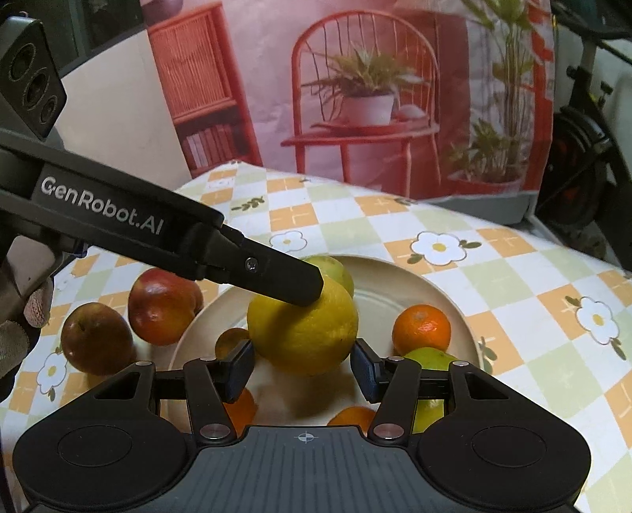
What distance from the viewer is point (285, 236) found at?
1.063ft

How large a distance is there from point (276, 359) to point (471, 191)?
3.283 feet

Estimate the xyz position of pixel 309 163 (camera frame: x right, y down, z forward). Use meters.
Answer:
(0.020, -0.319, 0.799)

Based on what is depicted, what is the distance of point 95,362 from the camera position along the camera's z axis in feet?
0.599

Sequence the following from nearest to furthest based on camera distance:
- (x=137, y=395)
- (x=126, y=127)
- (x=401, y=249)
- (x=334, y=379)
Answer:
(x=137, y=395) < (x=334, y=379) < (x=401, y=249) < (x=126, y=127)

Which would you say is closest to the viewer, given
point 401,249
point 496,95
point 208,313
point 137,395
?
point 137,395

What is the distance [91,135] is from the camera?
88.2cm

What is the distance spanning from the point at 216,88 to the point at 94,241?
29.66 inches

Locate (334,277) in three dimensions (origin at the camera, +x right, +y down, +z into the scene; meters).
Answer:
(0.022, 0.001, 0.199)

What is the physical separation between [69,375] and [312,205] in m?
0.348

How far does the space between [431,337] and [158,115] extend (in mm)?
1152

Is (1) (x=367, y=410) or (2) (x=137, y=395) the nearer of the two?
(2) (x=137, y=395)

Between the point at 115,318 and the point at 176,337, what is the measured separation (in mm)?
56

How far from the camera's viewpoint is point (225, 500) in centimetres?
3.8

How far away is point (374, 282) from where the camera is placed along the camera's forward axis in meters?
0.224

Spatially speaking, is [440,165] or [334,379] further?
[440,165]

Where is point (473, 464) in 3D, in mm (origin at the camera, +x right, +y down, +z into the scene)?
(32, 35, 40)

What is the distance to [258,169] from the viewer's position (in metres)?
0.518

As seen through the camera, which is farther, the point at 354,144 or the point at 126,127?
the point at 126,127

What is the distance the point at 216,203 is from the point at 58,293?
28.7cm

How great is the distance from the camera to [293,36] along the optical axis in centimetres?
55.1

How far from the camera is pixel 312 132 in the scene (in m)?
0.736

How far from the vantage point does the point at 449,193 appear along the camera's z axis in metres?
0.870
